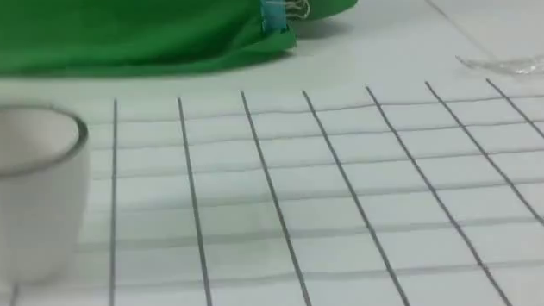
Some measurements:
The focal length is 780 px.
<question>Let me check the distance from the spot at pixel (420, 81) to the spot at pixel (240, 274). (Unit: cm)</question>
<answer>Looks like 29.0 cm.</answer>
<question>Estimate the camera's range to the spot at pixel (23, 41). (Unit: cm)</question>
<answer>Roughly 62.5 cm from the viewpoint.</answer>
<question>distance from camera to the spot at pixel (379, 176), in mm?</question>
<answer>About 499 mm from the camera.</answer>
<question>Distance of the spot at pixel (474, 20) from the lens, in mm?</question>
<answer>Its depth is about 761 mm.</answer>
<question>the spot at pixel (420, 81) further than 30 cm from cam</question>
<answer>yes</answer>
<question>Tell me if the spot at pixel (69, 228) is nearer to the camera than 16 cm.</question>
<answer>no</answer>
